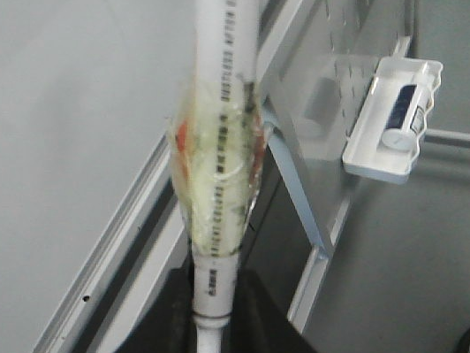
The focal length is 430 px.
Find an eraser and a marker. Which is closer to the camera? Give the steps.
Eraser: pixel (392, 116), depth ≈ 57.3 cm
Marker: pixel (218, 160), depth ≈ 8.7 cm
Depths: 8.7 < 57.3
Answer: marker
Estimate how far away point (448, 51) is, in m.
1.128
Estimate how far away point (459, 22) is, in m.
1.165
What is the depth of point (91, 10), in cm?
17.5
